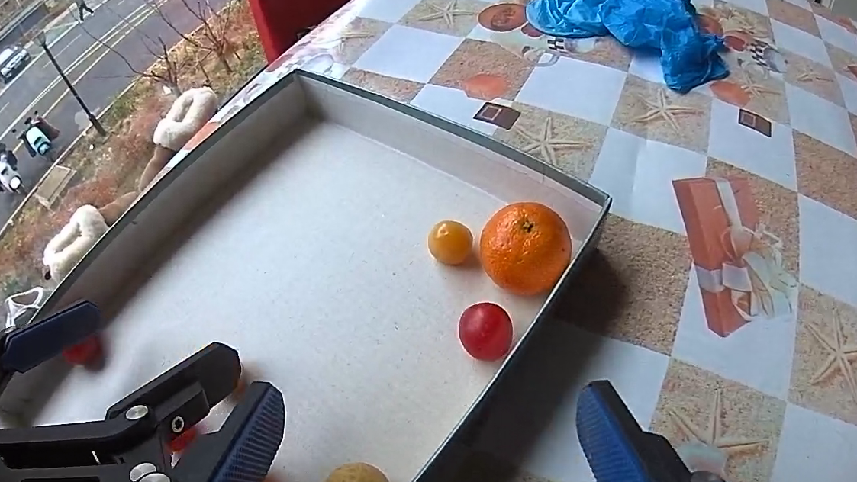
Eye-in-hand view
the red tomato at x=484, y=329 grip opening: 21 millimeters.
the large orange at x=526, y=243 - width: 37 millimeters.
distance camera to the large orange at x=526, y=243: 184 millimeters.
